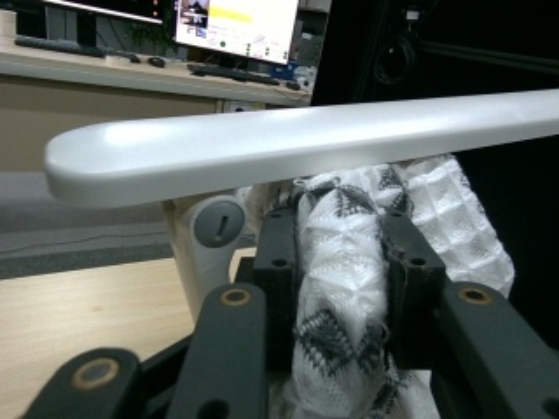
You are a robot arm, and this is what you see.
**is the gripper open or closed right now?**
closed on something

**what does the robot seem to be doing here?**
handling a cloth, maybe hanging or wiping

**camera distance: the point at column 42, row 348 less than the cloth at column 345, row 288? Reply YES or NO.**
NO.

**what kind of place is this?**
it looks like an office or lab with desks and computer monitors in the background.

